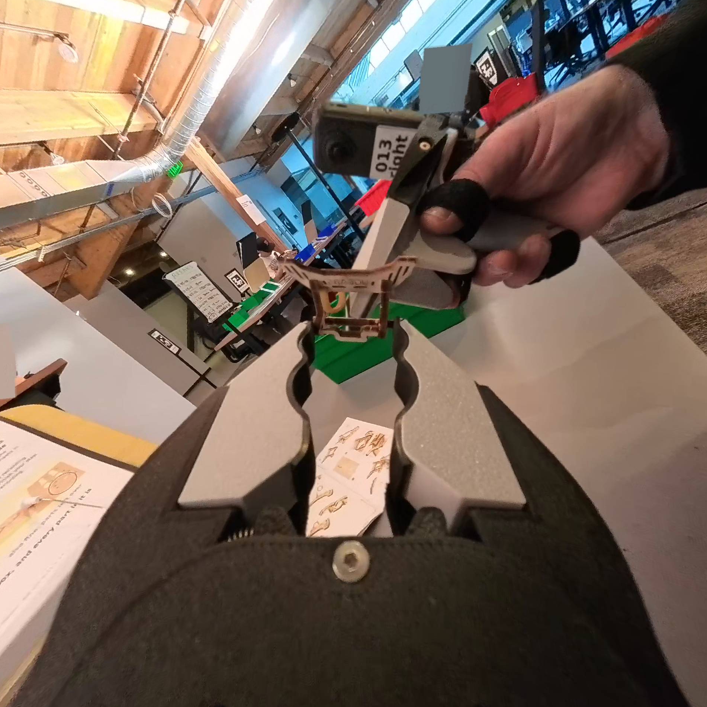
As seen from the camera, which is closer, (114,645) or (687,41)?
(114,645)

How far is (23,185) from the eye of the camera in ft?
8.650

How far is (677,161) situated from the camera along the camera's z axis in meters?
0.164

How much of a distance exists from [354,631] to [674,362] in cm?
30.6

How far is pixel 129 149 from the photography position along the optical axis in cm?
409.1

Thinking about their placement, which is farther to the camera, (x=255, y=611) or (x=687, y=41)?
(x=687, y=41)

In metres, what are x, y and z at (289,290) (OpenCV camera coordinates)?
(-0.634, -0.626, 2.955)

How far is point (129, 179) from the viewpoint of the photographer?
348.3 centimetres

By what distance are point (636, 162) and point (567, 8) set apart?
21.671 ft

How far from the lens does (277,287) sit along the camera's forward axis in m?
2.956

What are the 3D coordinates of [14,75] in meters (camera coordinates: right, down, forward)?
(-2.934, -2.409, 2.594)

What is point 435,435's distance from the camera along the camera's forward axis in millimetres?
76

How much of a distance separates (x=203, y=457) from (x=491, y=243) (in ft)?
0.630

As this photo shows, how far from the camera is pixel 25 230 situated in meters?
3.513

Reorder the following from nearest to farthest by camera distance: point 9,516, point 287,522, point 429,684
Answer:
point 429,684, point 287,522, point 9,516

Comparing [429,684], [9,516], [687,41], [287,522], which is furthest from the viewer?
[9,516]

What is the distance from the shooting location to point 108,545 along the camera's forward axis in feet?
0.180

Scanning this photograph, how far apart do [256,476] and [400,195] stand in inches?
5.85

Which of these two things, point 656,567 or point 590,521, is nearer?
point 590,521

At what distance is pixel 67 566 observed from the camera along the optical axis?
228 millimetres

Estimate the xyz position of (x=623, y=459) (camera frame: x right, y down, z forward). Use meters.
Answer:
(0.183, 0.072, 0.203)

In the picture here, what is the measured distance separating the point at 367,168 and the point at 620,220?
1893mm

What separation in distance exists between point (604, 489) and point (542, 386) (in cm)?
10.6
